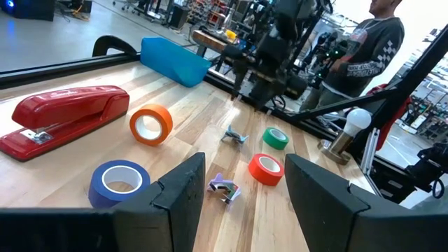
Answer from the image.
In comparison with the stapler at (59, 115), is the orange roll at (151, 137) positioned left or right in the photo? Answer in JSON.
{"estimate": "right"}

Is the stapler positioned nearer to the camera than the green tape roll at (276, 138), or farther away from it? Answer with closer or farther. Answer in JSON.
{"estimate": "closer"}

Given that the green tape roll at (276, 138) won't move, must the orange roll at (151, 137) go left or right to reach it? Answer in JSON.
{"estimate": "right"}

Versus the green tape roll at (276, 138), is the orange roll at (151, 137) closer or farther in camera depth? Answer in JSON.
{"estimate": "closer"}

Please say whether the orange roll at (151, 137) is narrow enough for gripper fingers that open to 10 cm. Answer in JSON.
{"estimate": true}

